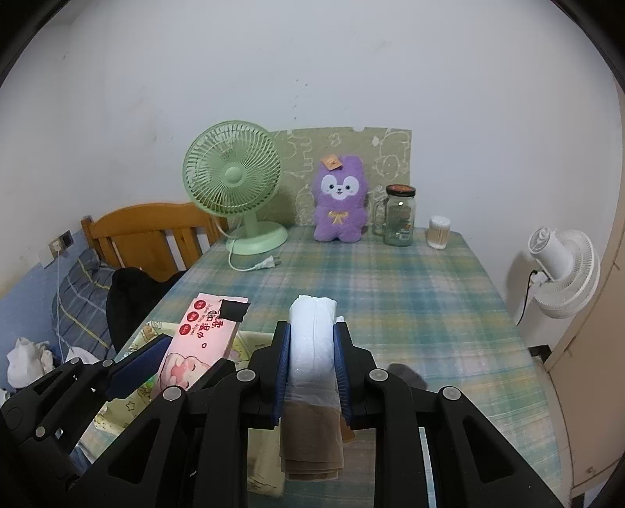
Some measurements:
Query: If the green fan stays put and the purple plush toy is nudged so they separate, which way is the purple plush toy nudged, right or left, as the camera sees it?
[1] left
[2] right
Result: 2
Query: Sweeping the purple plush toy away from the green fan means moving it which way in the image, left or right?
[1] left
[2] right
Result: 2
